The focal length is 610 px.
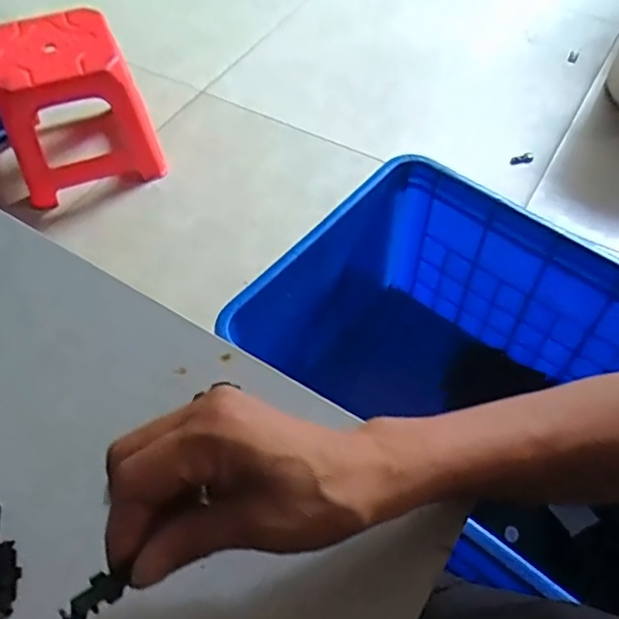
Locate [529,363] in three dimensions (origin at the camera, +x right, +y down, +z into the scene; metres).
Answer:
(0.358, 0.087, 0.976)

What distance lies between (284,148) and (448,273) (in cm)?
54.2

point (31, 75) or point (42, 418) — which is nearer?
point (42, 418)

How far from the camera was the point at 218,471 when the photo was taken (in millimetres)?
234

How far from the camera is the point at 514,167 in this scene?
133.9cm

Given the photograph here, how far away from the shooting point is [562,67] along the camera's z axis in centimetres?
144.1

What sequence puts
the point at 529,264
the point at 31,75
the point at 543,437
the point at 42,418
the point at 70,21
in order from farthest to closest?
the point at 70,21
the point at 31,75
the point at 529,264
the point at 42,418
the point at 543,437

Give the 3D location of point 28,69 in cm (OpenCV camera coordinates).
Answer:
(-51.8, -44.4, 114.9)

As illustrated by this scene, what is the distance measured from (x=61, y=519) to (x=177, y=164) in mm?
1090

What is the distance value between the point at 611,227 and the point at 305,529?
1252mm

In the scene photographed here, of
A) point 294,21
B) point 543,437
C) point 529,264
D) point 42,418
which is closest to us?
point 543,437

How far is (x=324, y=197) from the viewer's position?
1.265m

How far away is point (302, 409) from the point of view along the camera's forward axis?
14.77 inches

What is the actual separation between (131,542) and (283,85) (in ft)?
5.640

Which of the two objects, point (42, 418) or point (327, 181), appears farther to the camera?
point (327, 181)

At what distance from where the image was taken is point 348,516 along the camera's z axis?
0.808ft

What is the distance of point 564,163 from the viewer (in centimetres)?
125.7

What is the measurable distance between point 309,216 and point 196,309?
0.296m

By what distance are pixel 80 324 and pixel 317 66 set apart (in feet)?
4.998

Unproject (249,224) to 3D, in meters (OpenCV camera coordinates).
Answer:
(-0.122, -0.173, 1.244)

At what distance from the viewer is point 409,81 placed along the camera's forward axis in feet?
5.307

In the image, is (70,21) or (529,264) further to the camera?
(70,21)

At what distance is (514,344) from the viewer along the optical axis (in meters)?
0.977
